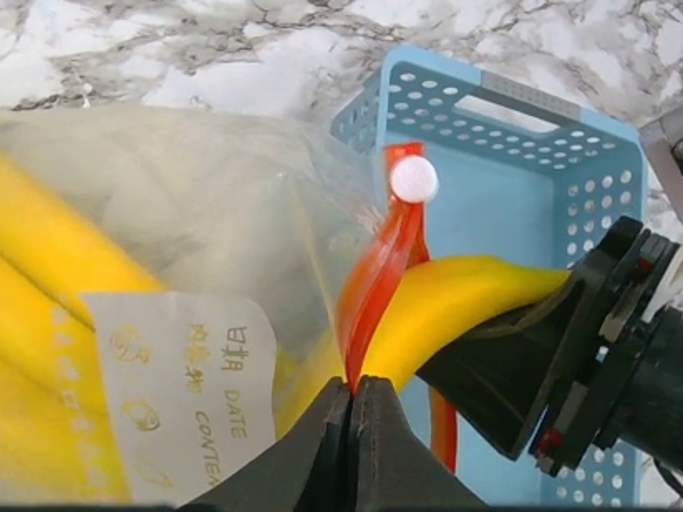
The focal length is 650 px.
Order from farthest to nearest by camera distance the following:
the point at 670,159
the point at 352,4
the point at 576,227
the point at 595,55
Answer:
1. the point at 595,55
2. the point at 576,227
3. the point at 352,4
4. the point at 670,159

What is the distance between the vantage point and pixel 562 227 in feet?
1.613

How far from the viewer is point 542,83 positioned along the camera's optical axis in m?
0.516

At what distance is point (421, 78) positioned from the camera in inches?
14.72

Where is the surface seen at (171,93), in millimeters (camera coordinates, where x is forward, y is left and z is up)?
(385, 96, 91)

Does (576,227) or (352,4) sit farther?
(576,227)

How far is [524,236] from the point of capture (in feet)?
1.589

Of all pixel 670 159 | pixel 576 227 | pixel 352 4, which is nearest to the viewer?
pixel 670 159

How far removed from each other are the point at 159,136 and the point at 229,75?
59 mm

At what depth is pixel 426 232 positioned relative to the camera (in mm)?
446

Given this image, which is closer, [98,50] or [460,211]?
[98,50]

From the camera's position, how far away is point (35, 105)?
13.87 inches

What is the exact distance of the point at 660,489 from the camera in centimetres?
51.9

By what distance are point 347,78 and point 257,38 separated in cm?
6.2

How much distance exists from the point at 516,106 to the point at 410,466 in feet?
1.138

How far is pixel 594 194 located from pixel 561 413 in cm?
26.4

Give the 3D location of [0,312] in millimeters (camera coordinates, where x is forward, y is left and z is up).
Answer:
(259, 132, -22)

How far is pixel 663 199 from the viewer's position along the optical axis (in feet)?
1.861

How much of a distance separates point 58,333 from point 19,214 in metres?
0.054

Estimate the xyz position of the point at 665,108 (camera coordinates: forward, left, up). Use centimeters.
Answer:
(58.3, -29.6, 13.4)

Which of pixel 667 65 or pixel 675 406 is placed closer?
pixel 675 406

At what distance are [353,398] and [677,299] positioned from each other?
0.525 meters

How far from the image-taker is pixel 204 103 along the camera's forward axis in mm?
392
